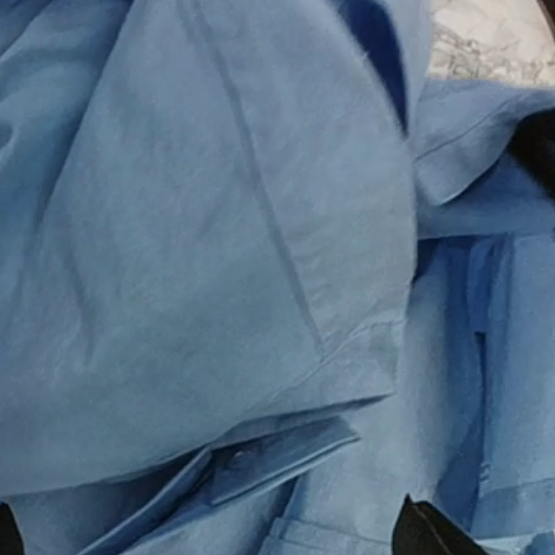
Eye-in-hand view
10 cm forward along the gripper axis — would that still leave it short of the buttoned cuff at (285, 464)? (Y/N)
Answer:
N
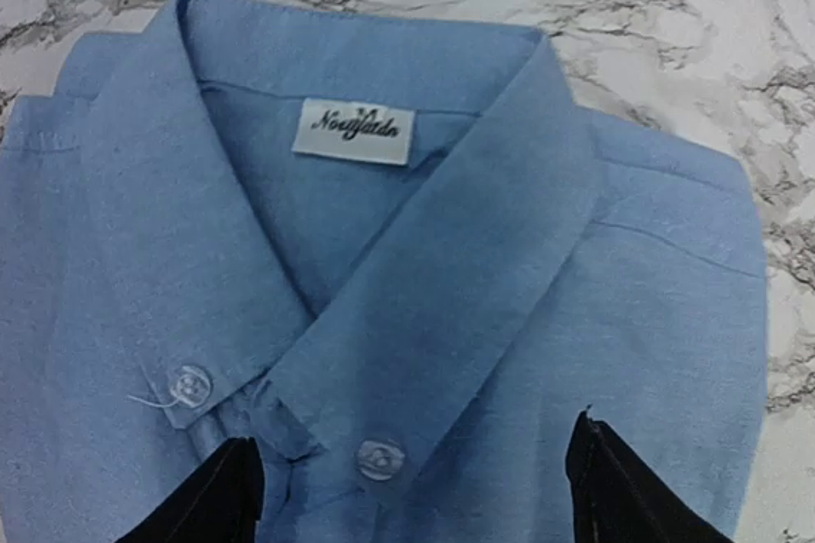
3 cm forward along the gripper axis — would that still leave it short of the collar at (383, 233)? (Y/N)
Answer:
Y
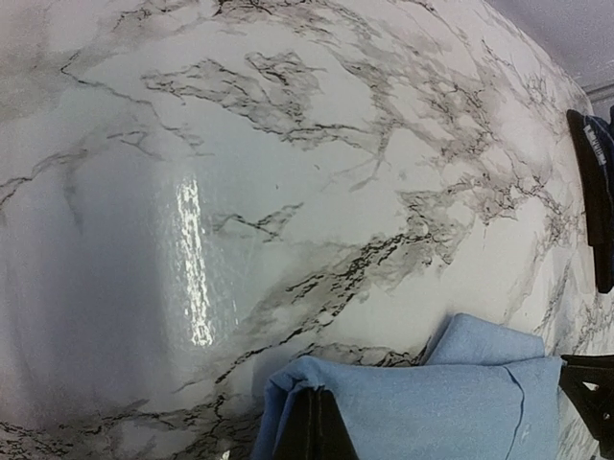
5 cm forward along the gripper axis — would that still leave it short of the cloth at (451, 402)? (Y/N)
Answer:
N
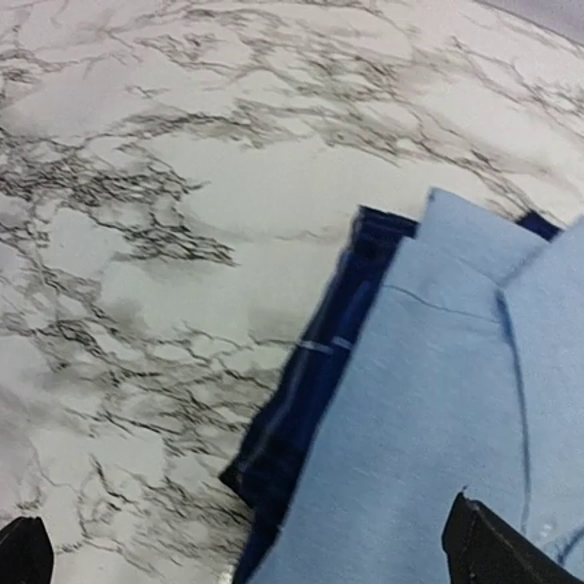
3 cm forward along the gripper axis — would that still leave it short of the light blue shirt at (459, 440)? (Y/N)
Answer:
Y
